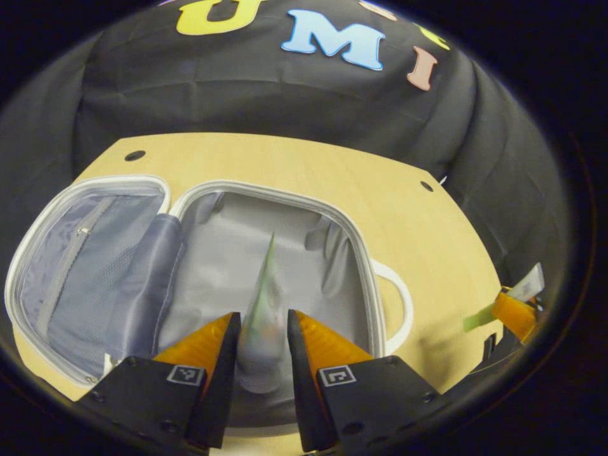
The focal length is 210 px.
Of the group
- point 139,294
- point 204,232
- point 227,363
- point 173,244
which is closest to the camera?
point 227,363

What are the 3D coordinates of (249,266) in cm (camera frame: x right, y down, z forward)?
(-7.0, 5.6, 24.9)

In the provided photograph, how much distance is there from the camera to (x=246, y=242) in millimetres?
270

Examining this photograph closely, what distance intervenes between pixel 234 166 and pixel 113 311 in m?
0.395

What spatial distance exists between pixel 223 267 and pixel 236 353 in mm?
162

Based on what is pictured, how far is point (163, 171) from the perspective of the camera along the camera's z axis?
0.345 metres

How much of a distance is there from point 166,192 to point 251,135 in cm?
44.2

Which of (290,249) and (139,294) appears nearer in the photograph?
(139,294)

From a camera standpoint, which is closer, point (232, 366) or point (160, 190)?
point (232, 366)

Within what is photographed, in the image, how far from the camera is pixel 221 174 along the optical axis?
383 mm

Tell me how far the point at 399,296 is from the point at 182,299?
0.321m

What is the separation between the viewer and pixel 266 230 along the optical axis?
0.285 meters

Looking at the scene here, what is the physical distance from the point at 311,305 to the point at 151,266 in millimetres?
191

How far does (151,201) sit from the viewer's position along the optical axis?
0.216m

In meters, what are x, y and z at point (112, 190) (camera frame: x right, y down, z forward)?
(-0.291, -0.072, 0.204)

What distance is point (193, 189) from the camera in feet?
0.720

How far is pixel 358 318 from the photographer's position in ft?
0.645

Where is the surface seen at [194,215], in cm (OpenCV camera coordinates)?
(-14.0, -1.9, 23.2)

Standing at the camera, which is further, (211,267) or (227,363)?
(211,267)

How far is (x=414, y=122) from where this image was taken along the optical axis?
0.656 meters

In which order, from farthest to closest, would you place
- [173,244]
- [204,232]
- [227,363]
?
[204,232] > [173,244] > [227,363]

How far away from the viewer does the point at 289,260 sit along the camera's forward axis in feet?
0.895

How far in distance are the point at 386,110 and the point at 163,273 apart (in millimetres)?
924
